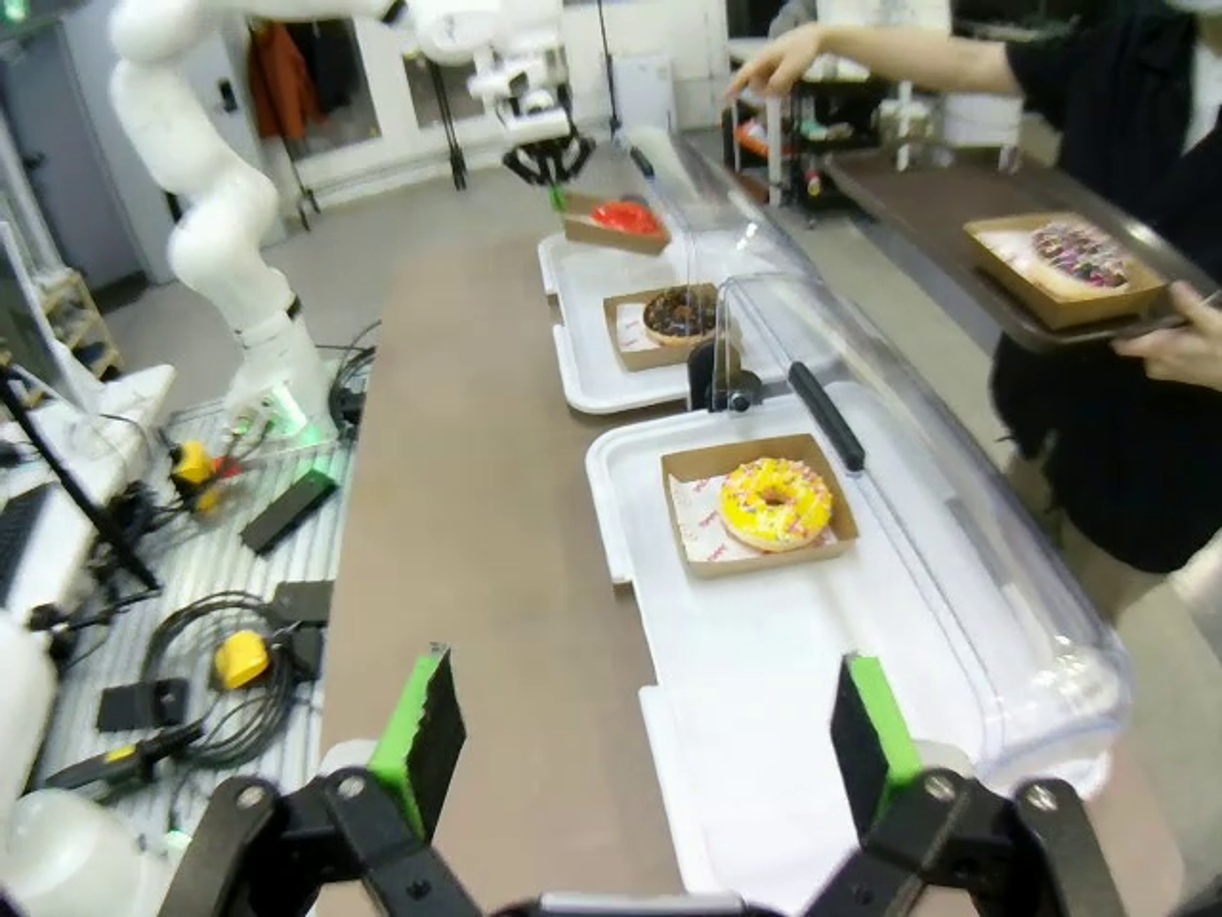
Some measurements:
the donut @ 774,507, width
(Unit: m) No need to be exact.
Roughly 0.09 m.
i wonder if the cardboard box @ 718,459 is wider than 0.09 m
Yes.
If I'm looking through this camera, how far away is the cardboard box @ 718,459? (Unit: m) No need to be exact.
Roughly 0.62 m.
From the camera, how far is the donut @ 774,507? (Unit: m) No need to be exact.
Roughly 0.56 m.
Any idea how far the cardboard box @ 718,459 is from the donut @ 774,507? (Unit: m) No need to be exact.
Roughly 0.08 m.
